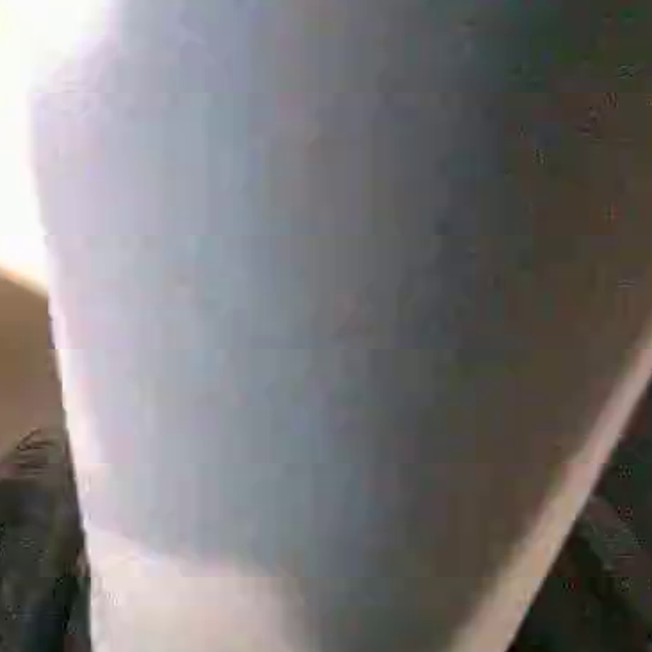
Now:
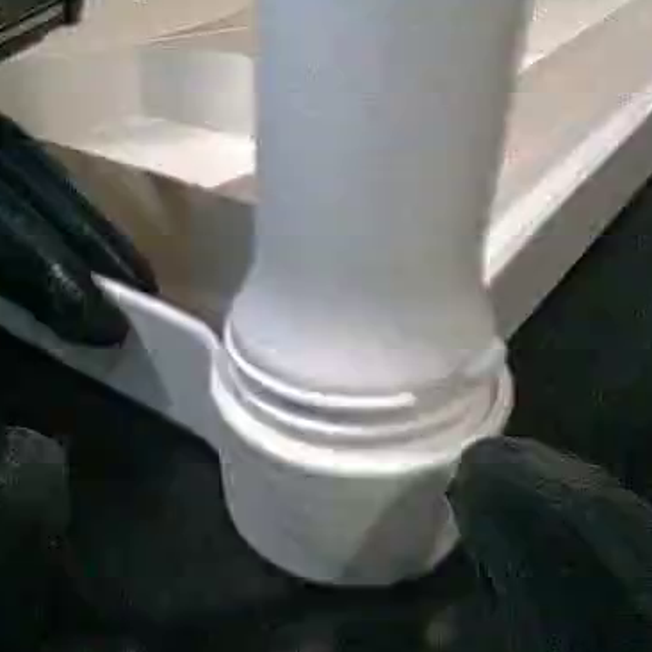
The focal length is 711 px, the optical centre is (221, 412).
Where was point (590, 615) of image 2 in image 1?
on the gripper
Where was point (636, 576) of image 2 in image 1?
on the gripper
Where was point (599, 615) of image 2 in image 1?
on the gripper
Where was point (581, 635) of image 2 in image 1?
on the gripper
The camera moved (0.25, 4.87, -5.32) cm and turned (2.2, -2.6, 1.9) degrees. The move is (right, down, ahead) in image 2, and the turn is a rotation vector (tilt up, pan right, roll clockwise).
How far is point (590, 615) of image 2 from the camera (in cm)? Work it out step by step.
Match in image 1: it moves with the camera, so can't triangulate
Estimated depth ≈ 7.4 cm
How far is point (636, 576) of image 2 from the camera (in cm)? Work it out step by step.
Match in image 1: it moves with the camera, so can't triangulate
Estimated depth ≈ 7.0 cm
